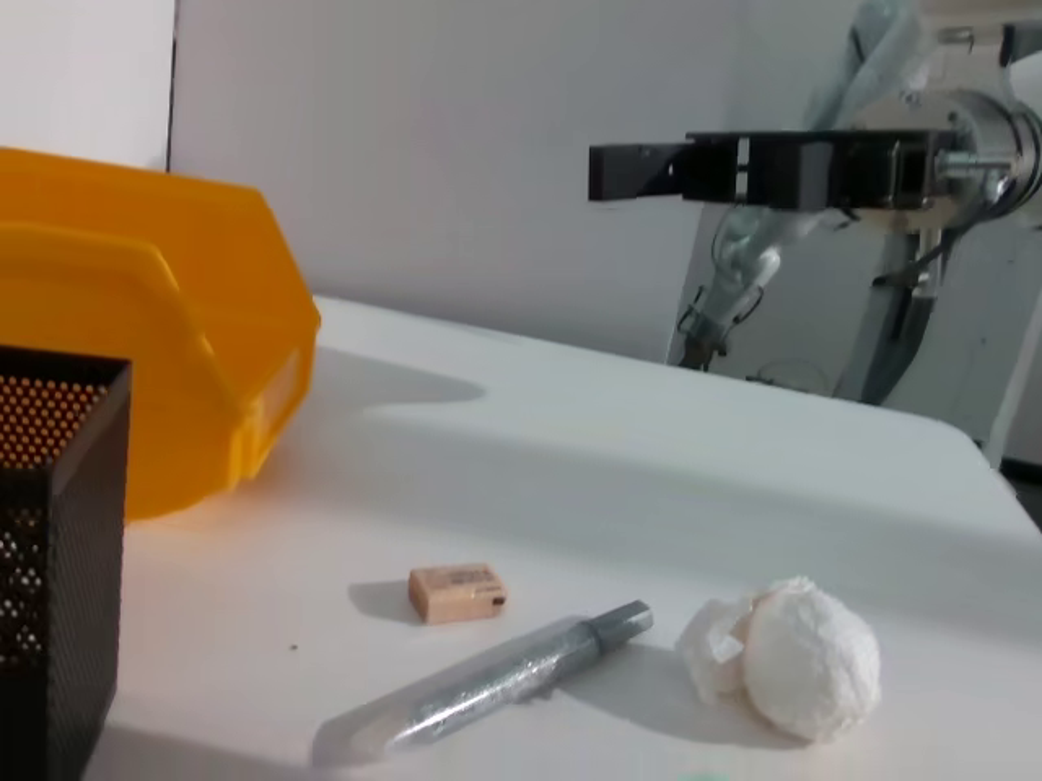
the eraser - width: 2.1 cm
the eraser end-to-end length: 3.5 cm
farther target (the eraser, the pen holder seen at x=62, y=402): the eraser
